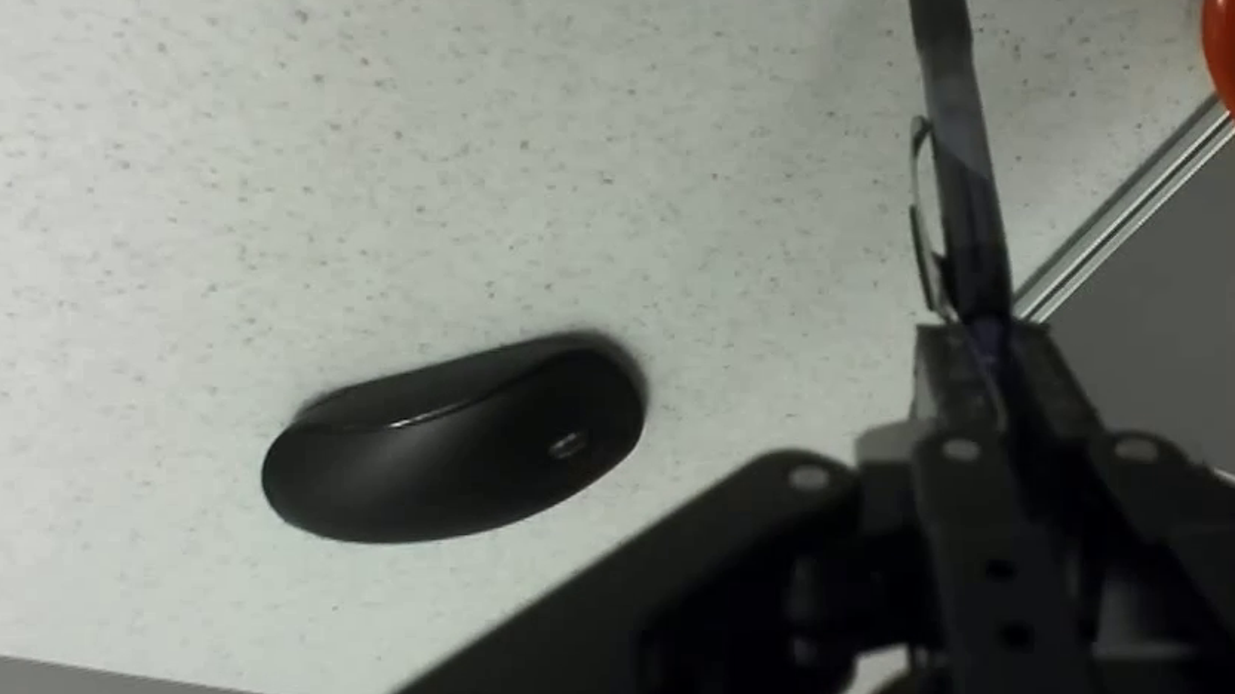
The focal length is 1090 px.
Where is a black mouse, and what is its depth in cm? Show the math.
Location: (442, 450)
Edge pixels: (267, 497), (644, 399)
Size in the image = √((644 - 267)² + (497 - 399)²) = 390 px
Real size ≈ 11.5 cm
Distance from the camera = focal length × real size / size in the image = 1090 × 11.5 / 390 = 32.1 cm
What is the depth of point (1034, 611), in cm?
9.3
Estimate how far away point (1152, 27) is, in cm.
29.7
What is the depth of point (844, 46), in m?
0.282
